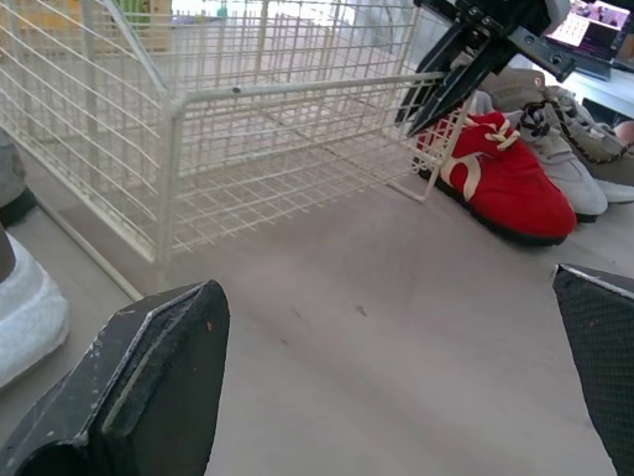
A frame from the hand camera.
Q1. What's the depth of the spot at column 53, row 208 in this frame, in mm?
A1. 286 mm from the camera.

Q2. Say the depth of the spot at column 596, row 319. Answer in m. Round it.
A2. It's 0.08 m away.

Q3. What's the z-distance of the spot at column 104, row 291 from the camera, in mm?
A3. Looks like 239 mm.

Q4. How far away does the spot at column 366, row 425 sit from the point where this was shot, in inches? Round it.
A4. That's 8 in.

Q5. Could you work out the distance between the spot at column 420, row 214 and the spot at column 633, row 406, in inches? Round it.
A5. Approximately 12 in.

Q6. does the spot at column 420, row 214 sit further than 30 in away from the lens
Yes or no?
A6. no

